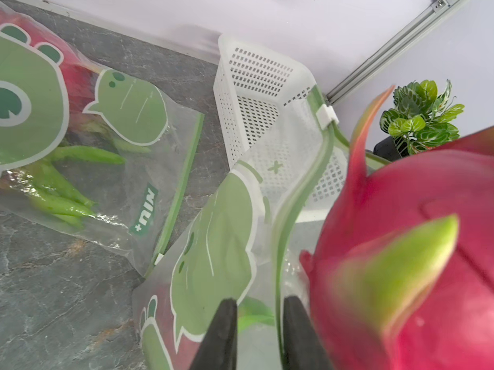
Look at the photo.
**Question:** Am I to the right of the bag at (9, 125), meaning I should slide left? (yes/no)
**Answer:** yes

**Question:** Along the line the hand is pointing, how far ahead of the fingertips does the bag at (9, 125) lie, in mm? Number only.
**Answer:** 183

